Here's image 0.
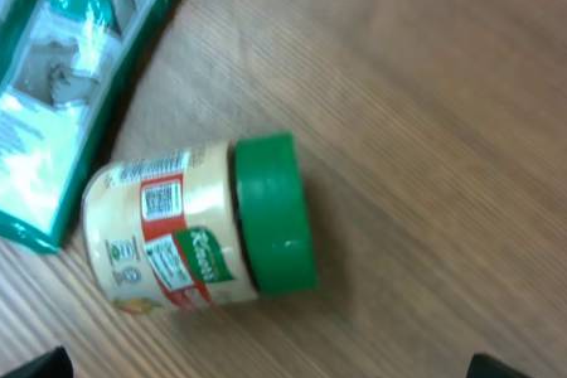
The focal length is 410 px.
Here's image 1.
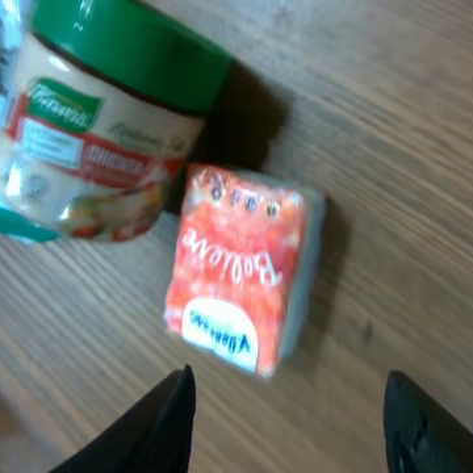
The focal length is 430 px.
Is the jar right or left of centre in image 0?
Left.
